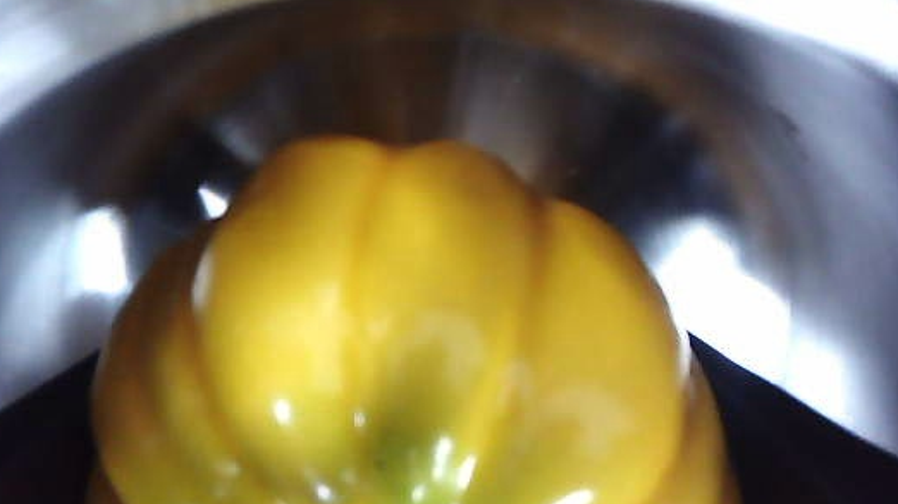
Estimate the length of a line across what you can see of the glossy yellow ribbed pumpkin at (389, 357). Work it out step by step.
Real span ≈ 6.5 cm
Endpoints: (102, 357), (690, 357)
Apparent span = 690 − 102 = 588 px
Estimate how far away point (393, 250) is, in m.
0.080
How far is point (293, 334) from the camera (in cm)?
7.6
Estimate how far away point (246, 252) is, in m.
0.082
